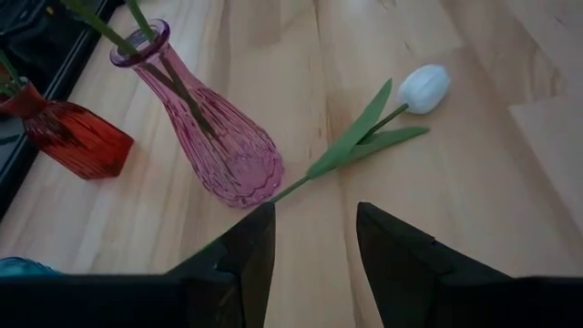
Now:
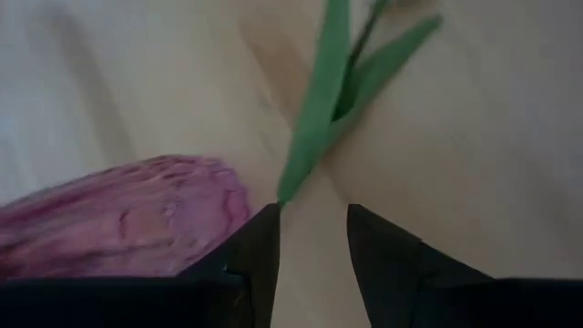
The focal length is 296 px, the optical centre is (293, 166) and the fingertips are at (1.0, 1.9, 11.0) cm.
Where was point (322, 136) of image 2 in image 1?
[347, 152]
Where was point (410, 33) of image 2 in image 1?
[410, 129]
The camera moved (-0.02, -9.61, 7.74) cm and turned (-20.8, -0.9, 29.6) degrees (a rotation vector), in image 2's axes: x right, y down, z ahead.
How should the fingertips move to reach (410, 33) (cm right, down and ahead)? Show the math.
Match in image 1: (410, 129)
Lens distortion: small
Without the rotation = (410, 129) rotated by (20.8, 0.9, -29.6) degrees = (365, -54)
Shift in y = -54 − 33 = -87 px
Pixels from centre = -54 − 166 = -220 px
Depth = (focal length × move down − pixels from centre × move ahead) ÷ shift = (296 × (-9.61) − (-220) × 7.74) ÷ (-87) = (-2844.56 − (-1702.8)) ÷ (-87) = -1141.76 ÷ (-87) = 13.1 cm
Right of the camera = (x − centre x) × depth ÷ focal length = (410 − 293) × 13.1 ÷ 296 = 5.2 cm
Down from the camera = (y − centre y) × depth ÷ focal length = (33 − 166) × 13.1 ÷ 296 = -5.9 cm
From the fingertips = (right, down, depth) − fingertips = (5.2, -5.9, 13.1) − (1.0, 1.9, 11.0) = (4.2, -7.8, 2.1) cm
Between the fingers? no
